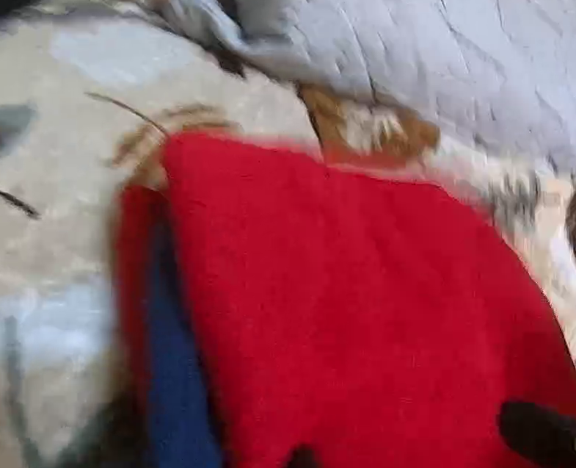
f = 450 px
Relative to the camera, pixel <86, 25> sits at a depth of 30.0 centimeters.
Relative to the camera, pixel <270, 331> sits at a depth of 11.3 centimeters.
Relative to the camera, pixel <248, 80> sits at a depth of 30.9 centimeters.
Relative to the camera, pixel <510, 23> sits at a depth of 39.2 centimeters.
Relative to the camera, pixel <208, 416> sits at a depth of 9.7 centimeters.
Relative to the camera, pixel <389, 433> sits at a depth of 11.9 centimeters.
